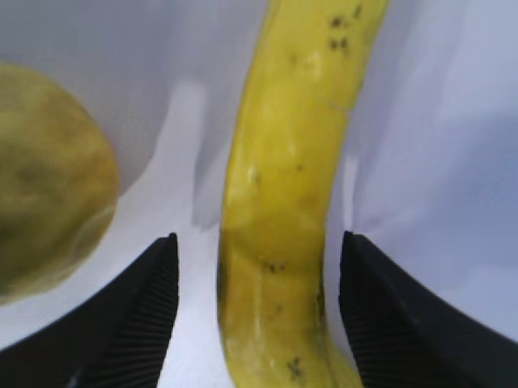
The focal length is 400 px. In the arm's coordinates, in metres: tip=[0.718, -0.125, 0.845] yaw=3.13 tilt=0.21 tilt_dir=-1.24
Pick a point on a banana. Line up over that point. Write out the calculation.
Banana: pixel (306, 74)
Spot straight below the gripper: (256, 262)
Error right in the image ≈ 0.012 m
Error up in the image ≈ 0.055 m
Image right, in the arm's axes = (cos(yaw), sin(yaw)) = (cos(3.13), sin(3.13)) = (-1.000, 0.012)
Image up, in the arm's axes = (-sin(yaw), cos(yaw)) = (-0.012, -1.000)
Move = error right * image right + error up * image up = 0.012 * (-1.000, 0.012) + 0.055 * (-0.012, -1.000) = (-0.013, -0.055) m
Goal = tip + move = (0.718, -0.125) + (-0.013, -0.055) = (0.705, -0.180) m
Length of the move = sqrt((-0.013)^2 + (-0.055)^2) = 0.057 m
Lined up already (within 0.02 m)? 0.057 >= 0.02, so no
